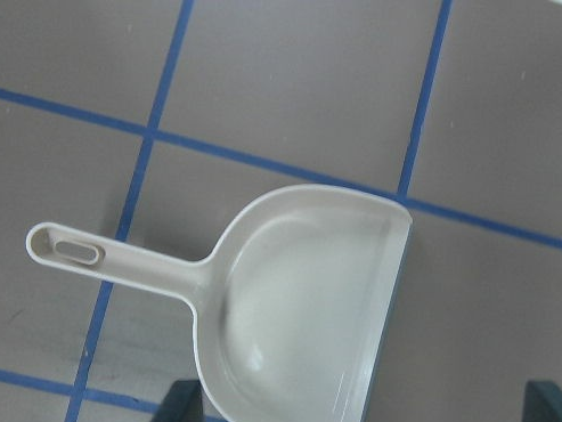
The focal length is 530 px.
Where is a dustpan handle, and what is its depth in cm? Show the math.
Position in the image: (56, 245)
Endpoints: (108, 281), (119, 241)
Size in pixels = sqrt((119 - 108)**2 + (281 - 241)**2) = 41 px
Actual size ~ 3.4 cm
Depth = focal length * actual size / size in pixels = 530 * 3.4 / 41 = 44.0 cm
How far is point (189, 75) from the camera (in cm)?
50.0
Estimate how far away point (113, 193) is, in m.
0.482
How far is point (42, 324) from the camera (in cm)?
46.1
